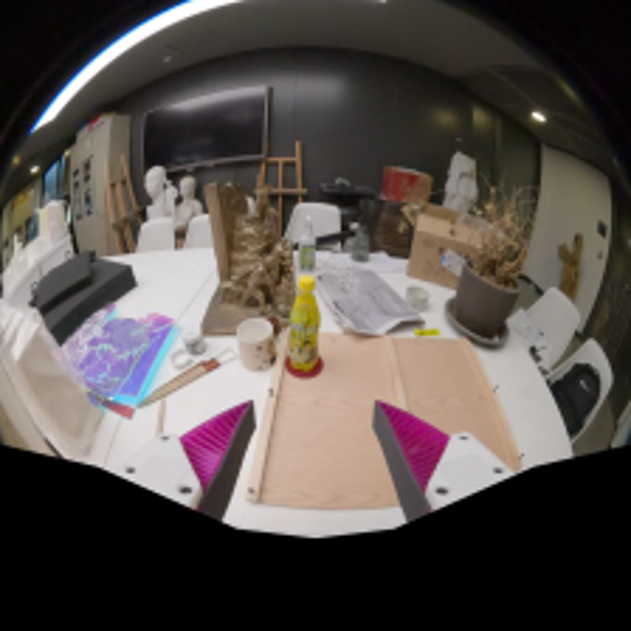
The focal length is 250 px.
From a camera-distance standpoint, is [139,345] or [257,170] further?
[257,170]

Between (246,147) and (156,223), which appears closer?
(156,223)

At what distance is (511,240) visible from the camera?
0.608 m

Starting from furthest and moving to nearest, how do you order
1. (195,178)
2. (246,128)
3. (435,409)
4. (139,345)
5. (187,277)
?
(195,178)
(246,128)
(187,277)
(139,345)
(435,409)

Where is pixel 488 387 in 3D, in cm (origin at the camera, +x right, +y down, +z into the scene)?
(45.4, 19.1, 50.7)

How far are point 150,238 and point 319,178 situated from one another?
169.8cm

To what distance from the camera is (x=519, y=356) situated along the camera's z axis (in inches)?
24.33

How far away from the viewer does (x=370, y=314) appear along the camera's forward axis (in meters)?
0.759

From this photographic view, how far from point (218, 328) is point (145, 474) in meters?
0.605

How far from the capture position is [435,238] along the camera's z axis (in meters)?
0.878

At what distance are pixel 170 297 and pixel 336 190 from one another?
5.395ft

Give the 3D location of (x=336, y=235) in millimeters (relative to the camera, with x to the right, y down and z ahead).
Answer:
(158, -607, 1813)

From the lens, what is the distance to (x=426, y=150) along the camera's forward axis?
6.622ft

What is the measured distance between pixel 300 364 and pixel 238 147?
7.680 ft

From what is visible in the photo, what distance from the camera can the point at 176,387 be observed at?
488 mm

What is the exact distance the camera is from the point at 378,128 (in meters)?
1.913

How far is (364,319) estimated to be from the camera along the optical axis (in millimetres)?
740

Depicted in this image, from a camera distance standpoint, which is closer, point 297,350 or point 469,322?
point 297,350

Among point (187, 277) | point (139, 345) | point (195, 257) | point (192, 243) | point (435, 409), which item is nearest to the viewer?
point (435, 409)

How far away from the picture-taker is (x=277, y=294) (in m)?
0.697

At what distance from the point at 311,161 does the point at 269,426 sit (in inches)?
96.13

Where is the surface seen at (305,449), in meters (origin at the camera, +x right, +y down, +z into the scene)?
(-0.019, 0.249, 0.408)

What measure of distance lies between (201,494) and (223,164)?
9.031ft
